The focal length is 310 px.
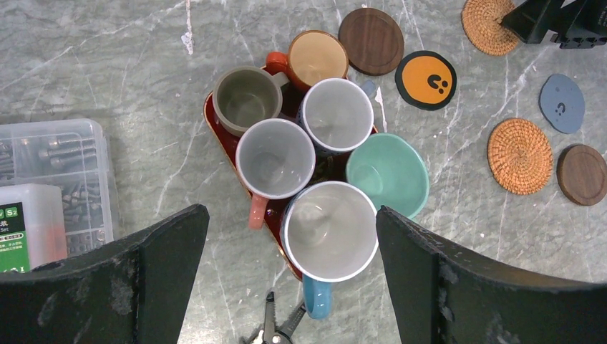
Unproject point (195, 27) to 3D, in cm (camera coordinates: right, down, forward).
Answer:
(-12.4, -16.8, 35.2)

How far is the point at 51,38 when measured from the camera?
318 mm

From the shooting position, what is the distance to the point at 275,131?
28.0 centimetres

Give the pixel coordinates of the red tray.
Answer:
(212,120)

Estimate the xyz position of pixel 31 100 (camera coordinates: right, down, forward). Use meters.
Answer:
(-0.274, -0.074, 0.309)

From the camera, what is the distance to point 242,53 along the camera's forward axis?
1.184 feet

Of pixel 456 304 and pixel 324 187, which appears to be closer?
pixel 456 304

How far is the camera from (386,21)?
40.1 cm

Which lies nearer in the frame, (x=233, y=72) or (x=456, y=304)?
(x=456, y=304)

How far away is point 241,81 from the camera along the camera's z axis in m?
0.31

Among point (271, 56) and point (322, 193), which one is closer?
point (322, 193)

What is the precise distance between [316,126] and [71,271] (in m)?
0.26

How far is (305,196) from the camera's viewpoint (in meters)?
0.27

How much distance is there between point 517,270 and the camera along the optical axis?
0.08 meters

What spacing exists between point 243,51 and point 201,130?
4.19 inches

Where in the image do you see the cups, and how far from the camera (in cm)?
(275,158), 33.8 cm

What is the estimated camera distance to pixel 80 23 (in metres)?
0.33

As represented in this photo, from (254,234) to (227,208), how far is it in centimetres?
4.1

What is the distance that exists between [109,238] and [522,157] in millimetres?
514
